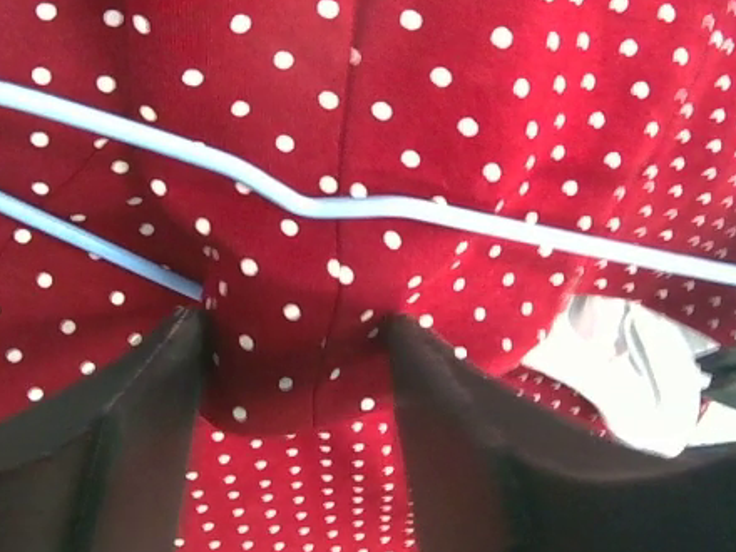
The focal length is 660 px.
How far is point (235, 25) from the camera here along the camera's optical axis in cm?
10.6

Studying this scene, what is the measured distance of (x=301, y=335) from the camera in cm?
13.7

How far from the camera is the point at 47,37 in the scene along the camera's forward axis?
0.112 metres

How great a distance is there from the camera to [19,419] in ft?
0.271

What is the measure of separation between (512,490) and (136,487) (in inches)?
2.05

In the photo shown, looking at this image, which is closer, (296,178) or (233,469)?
(296,178)

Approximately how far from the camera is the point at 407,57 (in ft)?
0.401

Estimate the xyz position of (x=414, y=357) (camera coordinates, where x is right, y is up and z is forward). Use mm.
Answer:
(8, -14, 120)

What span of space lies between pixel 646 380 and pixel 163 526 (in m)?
0.236

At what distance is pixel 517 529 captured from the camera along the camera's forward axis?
6.4 centimetres

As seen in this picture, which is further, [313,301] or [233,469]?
[233,469]

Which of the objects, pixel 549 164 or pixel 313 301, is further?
pixel 549 164

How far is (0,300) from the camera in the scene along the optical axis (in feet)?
0.445

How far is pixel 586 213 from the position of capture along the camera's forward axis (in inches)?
6.76

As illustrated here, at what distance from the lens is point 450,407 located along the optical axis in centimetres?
9.3

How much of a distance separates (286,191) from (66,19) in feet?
0.167

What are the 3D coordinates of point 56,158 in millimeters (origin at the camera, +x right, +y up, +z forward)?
(-63, 24, 126)

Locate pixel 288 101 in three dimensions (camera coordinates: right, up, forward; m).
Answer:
(-0.014, 0.031, 0.114)

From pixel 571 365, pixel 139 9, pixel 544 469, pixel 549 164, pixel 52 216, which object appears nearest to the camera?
pixel 544 469

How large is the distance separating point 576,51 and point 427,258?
55 millimetres

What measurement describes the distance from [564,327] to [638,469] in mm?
174

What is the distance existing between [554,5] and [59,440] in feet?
0.385

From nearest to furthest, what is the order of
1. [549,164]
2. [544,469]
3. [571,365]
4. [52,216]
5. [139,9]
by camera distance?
[544,469], [139,9], [52,216], [549,164], [571,365]
